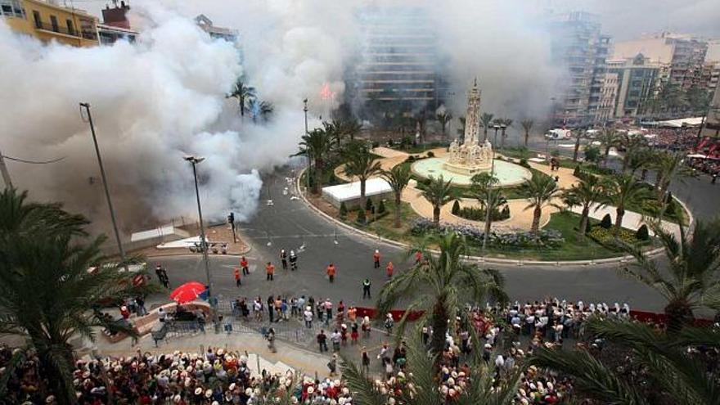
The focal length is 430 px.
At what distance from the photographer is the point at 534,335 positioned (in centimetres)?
1605

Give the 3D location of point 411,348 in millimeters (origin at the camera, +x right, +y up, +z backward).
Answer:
(899, -2559, -7637)

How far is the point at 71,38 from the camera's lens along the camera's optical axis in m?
37.1

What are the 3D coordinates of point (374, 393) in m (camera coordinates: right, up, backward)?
(0.23, -3.01, -6.86)

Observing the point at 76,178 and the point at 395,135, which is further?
the point at 395,135

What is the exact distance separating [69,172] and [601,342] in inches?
1121

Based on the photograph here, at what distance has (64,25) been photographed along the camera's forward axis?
119 ft

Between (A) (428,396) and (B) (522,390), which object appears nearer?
(A) (428,396)

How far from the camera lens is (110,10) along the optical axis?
59.4 metres

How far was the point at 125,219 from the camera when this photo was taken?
90.4ft

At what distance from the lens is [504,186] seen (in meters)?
36.8

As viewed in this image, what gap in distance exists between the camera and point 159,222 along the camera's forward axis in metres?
27.9

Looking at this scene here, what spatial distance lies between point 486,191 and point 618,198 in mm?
7067

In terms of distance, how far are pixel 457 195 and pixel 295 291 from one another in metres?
18.5

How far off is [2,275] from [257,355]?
733 centimetres

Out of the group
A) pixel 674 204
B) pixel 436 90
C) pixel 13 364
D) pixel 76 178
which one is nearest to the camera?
pixel 13 364

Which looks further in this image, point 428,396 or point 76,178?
point 76,178

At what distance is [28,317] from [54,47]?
24590 mm

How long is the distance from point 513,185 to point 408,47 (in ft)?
161

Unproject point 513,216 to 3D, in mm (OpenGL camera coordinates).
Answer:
(10514, -953, -29781)

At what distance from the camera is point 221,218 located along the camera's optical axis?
28.5 metres

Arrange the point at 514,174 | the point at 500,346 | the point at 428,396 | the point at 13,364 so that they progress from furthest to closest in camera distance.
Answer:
the point at 514,174 → the point at 500,346 → the point at 13,364 → the point at 428,396

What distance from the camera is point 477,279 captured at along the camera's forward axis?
12.1 meters
